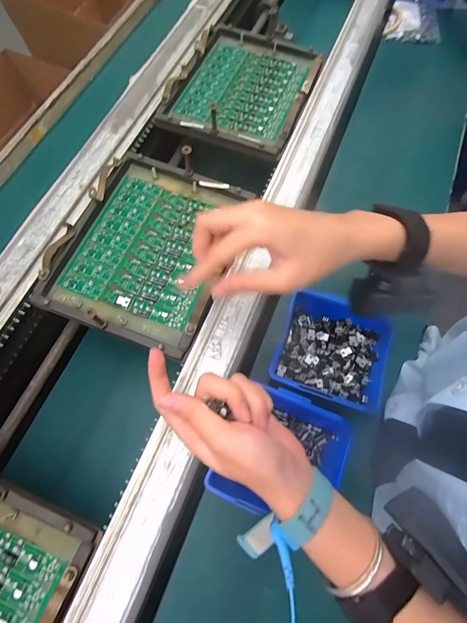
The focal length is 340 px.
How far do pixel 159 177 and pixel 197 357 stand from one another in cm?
23.9

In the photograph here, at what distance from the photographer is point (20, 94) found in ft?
3.725

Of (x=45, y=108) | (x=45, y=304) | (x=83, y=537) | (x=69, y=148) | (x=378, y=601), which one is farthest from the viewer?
(x=69, y=148)

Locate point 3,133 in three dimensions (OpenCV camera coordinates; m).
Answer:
(-0.808, -0.625, 1.197)

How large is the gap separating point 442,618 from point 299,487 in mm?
134

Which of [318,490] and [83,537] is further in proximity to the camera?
[83,537]

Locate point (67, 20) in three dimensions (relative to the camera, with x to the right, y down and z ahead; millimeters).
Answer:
(-425, -748, 873)

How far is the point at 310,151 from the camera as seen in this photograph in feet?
1.421

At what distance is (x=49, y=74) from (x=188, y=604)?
136.8 centimetres

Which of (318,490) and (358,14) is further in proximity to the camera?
(358,14)

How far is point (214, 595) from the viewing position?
18.51 inches

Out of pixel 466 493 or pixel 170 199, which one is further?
pixel 170 199

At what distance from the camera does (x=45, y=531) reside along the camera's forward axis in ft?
0.933

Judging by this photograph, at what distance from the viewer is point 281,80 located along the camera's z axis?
0.494 m

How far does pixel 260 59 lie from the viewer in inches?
20.14

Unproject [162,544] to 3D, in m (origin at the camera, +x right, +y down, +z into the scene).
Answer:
(-0.058, 0.189, 0.277)

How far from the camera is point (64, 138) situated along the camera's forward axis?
678 millimetres

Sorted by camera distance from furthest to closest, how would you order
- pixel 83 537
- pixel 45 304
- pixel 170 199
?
pixel 170 199, pixel 45 304, pixel 83 537

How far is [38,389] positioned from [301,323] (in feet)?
1.085

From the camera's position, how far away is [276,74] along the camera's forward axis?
1.639ft

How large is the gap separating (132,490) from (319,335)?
27.9 centimetres

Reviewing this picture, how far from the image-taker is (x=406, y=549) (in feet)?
0.733

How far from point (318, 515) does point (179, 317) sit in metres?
0.217
